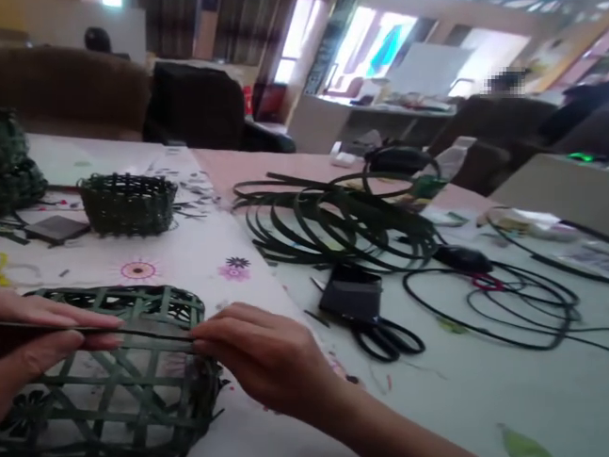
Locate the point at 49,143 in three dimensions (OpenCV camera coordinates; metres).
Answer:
(-0.685, -0.334, 0.703)

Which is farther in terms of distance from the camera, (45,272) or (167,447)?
(45,272)

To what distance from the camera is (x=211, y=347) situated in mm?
177

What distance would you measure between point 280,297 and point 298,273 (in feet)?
0.282

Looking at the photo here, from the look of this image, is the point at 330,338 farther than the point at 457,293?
No

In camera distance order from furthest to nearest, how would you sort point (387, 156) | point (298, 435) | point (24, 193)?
point (387, 156) > point (24, 193) > point (298, 435)

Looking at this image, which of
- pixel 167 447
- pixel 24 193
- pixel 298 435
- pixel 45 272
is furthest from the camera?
pixel 24 193

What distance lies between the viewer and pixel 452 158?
860 mm

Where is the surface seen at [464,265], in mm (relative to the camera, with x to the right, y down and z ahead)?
(283, 102, 693)

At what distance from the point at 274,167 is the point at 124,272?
0.771 metres

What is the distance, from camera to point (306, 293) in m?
0.466

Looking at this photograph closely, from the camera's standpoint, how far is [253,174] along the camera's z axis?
0.919 metres

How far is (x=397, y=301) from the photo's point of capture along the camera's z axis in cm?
51.5

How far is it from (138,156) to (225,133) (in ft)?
2.772

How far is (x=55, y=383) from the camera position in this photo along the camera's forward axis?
0.477ft

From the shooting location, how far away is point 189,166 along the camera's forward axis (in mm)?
878

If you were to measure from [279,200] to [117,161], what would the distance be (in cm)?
50.8

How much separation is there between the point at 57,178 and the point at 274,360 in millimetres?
730

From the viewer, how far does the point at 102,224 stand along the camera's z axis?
0.435 metres

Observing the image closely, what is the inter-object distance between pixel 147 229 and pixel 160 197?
0.075m

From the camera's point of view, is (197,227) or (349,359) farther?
(197,227)

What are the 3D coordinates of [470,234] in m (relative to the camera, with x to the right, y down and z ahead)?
(0.355, 0.034, 0.870)

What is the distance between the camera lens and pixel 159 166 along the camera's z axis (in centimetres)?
82.3
